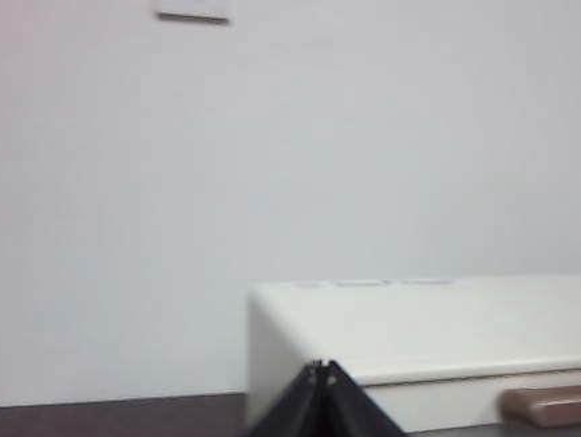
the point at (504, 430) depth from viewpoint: 278 millimeters
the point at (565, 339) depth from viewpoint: 309 millimeters
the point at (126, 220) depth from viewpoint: 713 millimeters
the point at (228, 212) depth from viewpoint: 732 millimeters
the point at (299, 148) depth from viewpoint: 736 millimeters
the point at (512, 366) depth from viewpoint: 273 millimeters
